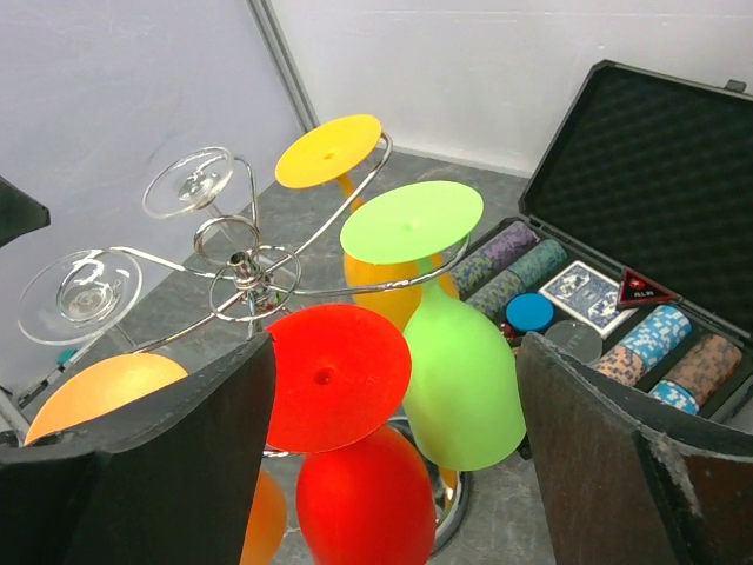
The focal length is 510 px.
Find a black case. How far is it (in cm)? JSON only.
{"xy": [717, 188], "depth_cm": 52.3}
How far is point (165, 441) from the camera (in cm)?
7.8
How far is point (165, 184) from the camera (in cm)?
35.3
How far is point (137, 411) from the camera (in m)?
0.087
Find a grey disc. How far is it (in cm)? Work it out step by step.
Pixel: (571, 334)
Edges: (555, 324), (600, 354)
Span in pixels = √((600 − 555)² + (354 − 324)²) = 54 px
Physical span ≈ 5.3 cm
Depth = focal length × physical span ÷ span in pixels = 510 × 5.3 ÷ 54 = 50.1 cm
